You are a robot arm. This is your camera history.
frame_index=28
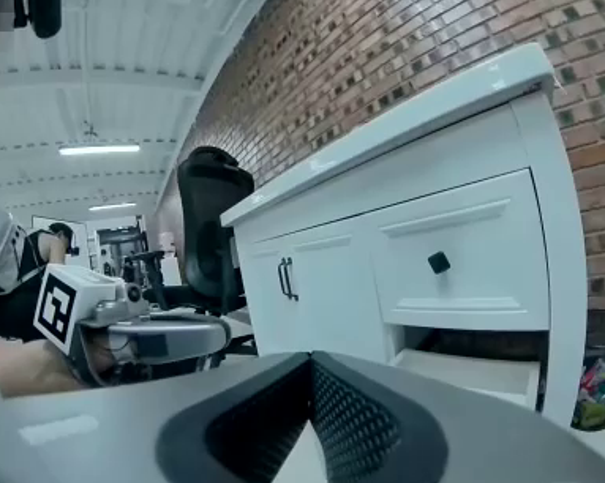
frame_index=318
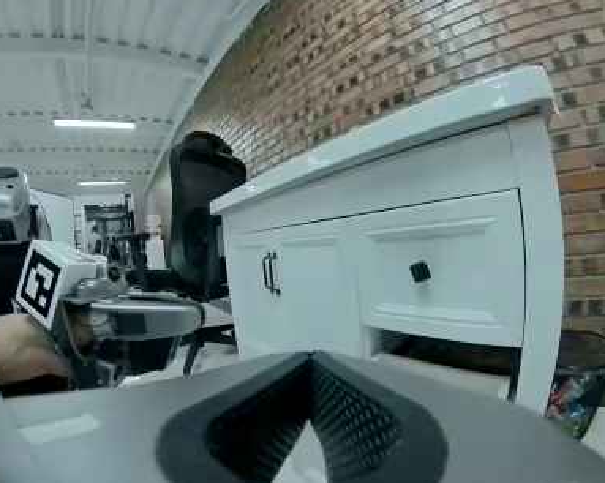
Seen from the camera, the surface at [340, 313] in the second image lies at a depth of 20.0 inches.
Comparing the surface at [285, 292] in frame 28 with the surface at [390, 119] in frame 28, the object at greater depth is the surface at [285, 292] in frame 28.
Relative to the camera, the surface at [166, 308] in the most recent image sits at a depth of 7.7 inches.
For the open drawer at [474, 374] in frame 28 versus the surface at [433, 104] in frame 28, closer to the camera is the surface at [433, 104] in frame 28.
